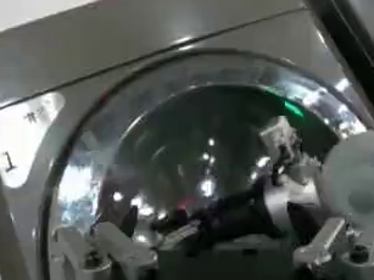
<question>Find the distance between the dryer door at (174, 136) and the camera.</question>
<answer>roughly 25.3 inches</answer>
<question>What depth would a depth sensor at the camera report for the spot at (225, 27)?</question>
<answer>roughly 27.5 inches</answer>
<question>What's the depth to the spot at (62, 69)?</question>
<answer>roughly 25.2 inches</answer>
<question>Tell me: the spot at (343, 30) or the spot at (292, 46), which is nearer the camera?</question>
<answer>the spot at (292, 46)</answer>
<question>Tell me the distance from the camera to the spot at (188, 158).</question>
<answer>roughly 25.3 inches</answer>
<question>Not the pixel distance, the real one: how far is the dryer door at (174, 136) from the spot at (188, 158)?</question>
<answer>roughly 1.6 inches</answer>
